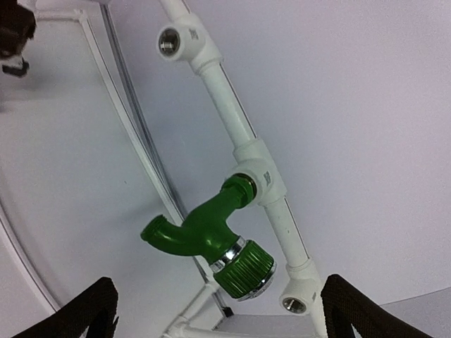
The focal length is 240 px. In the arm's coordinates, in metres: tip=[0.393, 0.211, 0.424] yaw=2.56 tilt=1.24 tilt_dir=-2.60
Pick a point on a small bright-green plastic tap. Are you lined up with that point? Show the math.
Small bright-green plastic tap: pixel (205, 232)
Spot straight below the gripper: (37, 278)
Error right in the picture ≈ 0.031 m
Error up in the picture ≈ 0.042 m
Picture right, in the arm's axes = (cos(yaw), sin(yaw)) = (cos(2.56), sin(2.56)) = (-0.836, 0.549)
Picture up, in the arm's axes = (-sin(yaw), cos(yaw)) = (-0.549, -0.836)
Move = error right * picture right + error up * picture up = 0.031 * (-0.836, 0.549) + 0.042 * (-0.549, -0.836) = (-0.049, -0.018) m
Target = tip + move = (0.393, 0.211) + (-0.049, -0.018) = (0.344, 0.193) m
Length of the move = sqrt((-0.049)^2 + (-0.018)^2) = 0.052 m
Lined up (within 0.02 m)? 0.052 >= 0.02, so no
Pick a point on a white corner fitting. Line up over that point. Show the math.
White corner fitting: pixel (296, 303)
Spot straight below the gripper: (37, 278)
Error right in the picture ≈ 0.174 m
Error up in the picture ≈ -0.010 m
Picture right, in the arm's axes = (cos(yaw), sin(yaw)) = (cos(2.56), sin(2.56)) = (-0.836, 0.549)
Picture up, in the arm's axes = (-sin(yaw), cos(yaw)) = (-0.549, -0.836)
Move = error right * picture right + error up * picture up = 0.174 * (-0.836, 0.549) + (-0.010) * (-0.549, -0.836) = (-0.140, 0.104) m
Target = tip + move = (0.393, 0.211) + (-0.140, 0.104) = (0.253, 0.315) m
Length of the move = sqrt((-0.140)^2 + 0.104^2) = 0.174 m
Lined up before moving (within 0.02 m)? 0.174 >= 0.02, so no
